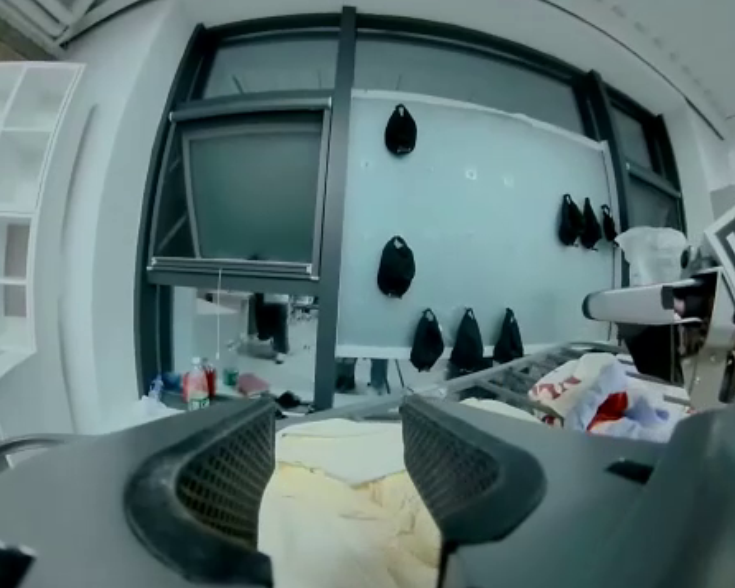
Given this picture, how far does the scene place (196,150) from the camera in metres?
1.022

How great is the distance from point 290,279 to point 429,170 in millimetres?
789

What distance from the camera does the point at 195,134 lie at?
0.966 metres

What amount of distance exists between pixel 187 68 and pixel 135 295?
128.8 centimetres

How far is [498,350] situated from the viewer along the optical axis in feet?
3.628

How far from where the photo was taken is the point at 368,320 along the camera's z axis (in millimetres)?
1088

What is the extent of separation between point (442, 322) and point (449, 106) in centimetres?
106.5

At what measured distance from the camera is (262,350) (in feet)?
3.961

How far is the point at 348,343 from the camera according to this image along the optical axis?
108.8cm

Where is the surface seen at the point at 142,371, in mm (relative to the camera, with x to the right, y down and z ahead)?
(-1074, 404, 920)

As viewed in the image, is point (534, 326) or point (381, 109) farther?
point (534, 326)

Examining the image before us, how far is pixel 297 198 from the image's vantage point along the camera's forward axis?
110.1 centimetres

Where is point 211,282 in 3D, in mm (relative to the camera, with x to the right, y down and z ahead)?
(-663, -41, 947)

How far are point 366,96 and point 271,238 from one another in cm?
85.5

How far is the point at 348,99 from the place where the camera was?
3.005 ft

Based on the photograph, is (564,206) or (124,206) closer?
(124,206)

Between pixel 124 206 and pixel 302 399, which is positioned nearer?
pixel 124 206

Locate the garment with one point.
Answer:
(350,550)
